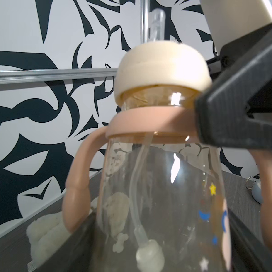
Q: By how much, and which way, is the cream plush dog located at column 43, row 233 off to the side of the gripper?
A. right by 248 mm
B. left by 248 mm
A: B. left by 248 mm
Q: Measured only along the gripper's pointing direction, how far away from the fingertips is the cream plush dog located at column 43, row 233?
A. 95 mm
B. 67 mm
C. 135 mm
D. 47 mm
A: C. 135 mm
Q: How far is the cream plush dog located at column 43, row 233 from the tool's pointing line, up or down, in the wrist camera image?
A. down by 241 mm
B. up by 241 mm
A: A. down by 241 mm
